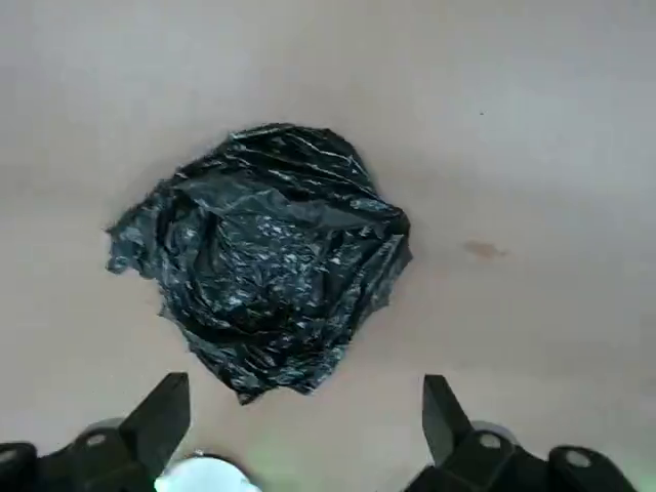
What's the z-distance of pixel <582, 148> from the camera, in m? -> 0.554m
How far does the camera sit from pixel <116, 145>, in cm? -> 51.4cm
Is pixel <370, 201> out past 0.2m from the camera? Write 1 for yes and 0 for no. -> 1
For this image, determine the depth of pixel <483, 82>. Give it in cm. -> 51.6cm
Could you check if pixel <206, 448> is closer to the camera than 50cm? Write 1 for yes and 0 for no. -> 0
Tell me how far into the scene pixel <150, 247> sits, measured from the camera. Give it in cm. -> 54.0cm
